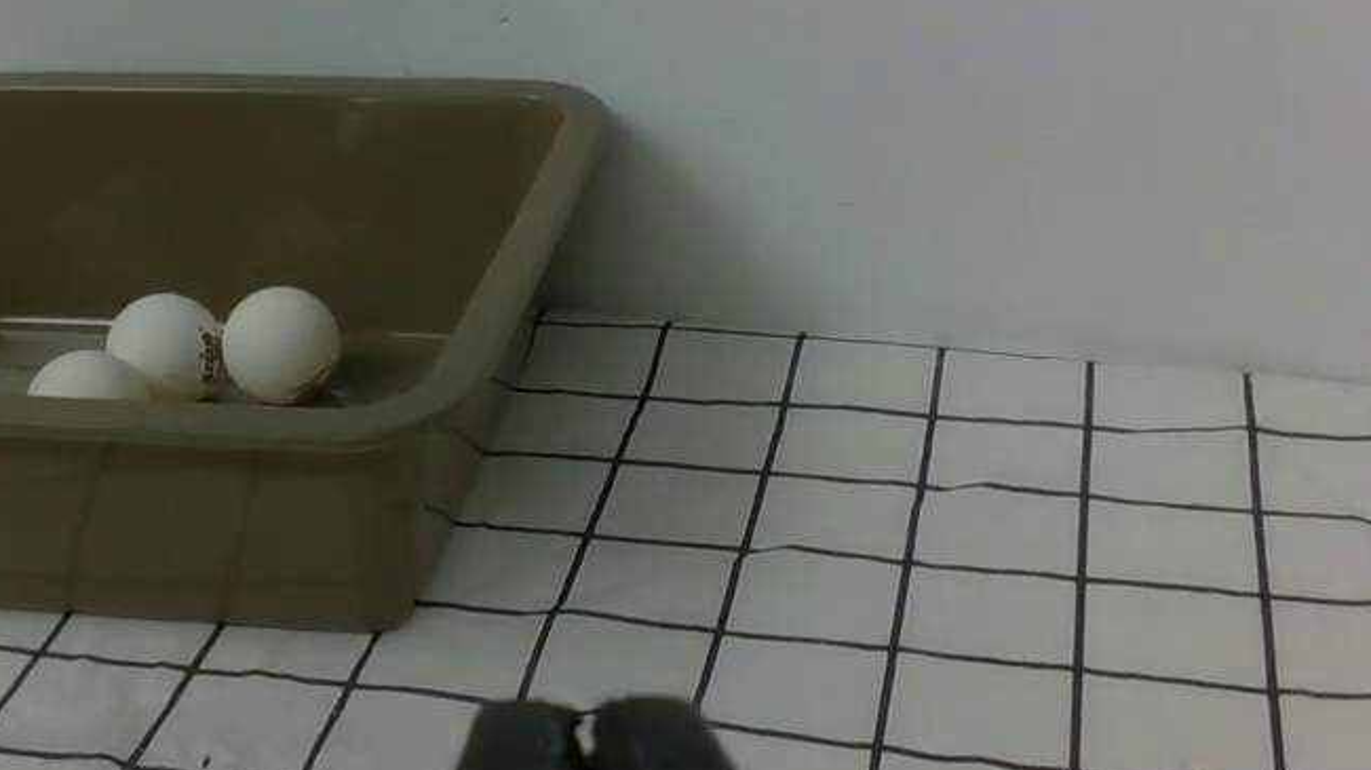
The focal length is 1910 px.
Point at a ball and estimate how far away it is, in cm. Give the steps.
Location: (281, 336)
Edge pixels: (222, 345), (340, 345)
Size in the image = 340 − 222 = 118 px
Actual size ≈ 3.9 cm
Distance = focal length × actual size / size in the image = 1910 × 3.9 / 118 = 63.1 cm
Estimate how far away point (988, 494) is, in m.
0.579
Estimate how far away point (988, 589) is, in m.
0.540
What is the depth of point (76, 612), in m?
0.566
